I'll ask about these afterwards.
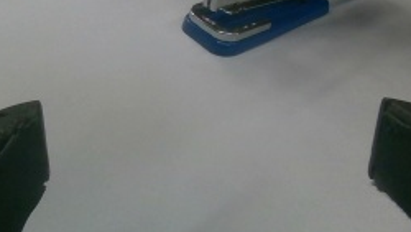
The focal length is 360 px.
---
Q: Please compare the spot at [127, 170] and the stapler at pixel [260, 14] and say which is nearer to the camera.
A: the spot at [127, 170]
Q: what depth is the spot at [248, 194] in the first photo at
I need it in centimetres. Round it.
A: 18 cm
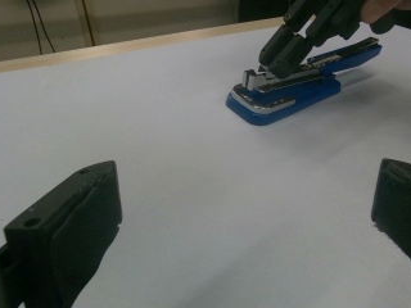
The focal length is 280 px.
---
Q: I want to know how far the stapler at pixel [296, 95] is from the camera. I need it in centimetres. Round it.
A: 28 cm
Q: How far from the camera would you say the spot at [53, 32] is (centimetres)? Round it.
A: 126 cm
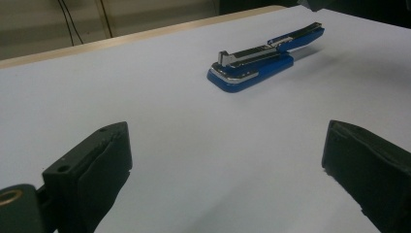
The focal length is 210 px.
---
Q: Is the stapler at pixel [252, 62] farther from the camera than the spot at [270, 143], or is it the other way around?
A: the stapler at pixel [252, 62]
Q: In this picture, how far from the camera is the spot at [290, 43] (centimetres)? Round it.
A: 31 cm
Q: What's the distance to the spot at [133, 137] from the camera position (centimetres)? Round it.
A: 21 cm
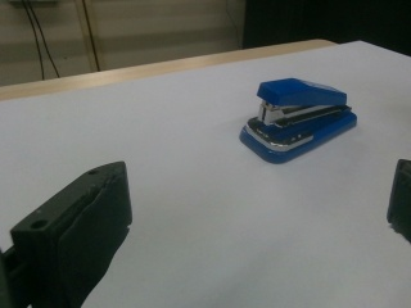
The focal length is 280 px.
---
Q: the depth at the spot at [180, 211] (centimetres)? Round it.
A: 20 cm
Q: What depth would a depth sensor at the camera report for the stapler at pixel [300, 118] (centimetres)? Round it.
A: 25 cm
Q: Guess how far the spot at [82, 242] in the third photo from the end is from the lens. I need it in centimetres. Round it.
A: 7 cm
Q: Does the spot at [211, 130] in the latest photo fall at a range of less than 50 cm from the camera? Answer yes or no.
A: yes
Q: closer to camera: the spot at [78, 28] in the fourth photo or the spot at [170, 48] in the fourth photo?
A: the spot at [78, 28] in the fourth photo
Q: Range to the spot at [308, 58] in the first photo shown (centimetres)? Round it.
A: 27 cm
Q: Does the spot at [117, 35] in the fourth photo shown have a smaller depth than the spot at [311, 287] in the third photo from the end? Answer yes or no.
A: no
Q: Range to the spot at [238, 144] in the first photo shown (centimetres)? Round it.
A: 21 cm
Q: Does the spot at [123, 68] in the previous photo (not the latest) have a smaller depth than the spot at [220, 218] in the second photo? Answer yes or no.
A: no
